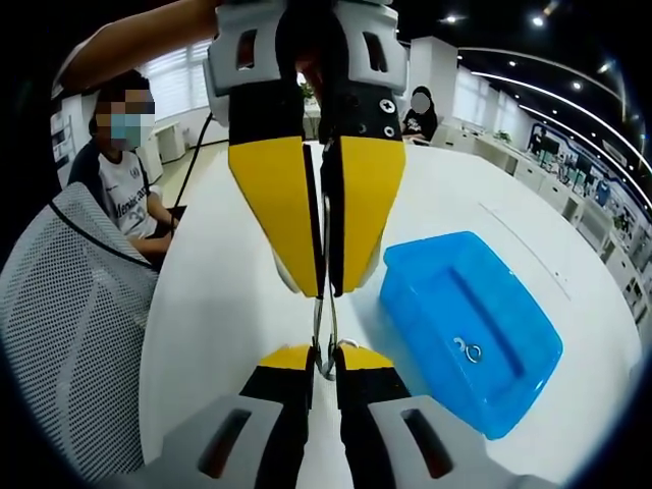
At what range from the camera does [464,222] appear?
0.311 metres

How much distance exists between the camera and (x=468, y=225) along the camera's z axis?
0.997 ft

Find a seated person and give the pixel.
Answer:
[127,195]

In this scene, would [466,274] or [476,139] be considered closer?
[466,274]

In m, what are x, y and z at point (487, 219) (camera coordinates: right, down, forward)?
(0.305, -0.058, 0.330)

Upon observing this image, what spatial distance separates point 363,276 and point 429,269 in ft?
0.558

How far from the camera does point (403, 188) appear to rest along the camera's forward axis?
0.383 m

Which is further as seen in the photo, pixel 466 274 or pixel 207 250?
pixel 207 250

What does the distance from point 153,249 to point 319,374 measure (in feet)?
1.986

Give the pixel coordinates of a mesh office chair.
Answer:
[71,337]

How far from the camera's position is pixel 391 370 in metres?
0.076

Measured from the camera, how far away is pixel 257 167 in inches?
1.97

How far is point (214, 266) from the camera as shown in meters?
0.213

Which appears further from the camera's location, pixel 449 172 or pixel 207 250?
pixel 449 172

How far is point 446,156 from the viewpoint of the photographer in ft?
2.171

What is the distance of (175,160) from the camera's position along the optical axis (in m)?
3.052

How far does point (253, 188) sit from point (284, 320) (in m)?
0.143

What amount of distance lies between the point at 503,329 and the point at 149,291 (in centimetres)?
37.9

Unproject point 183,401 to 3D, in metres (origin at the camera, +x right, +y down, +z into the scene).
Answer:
(-0.109, 0.115, 0.104)
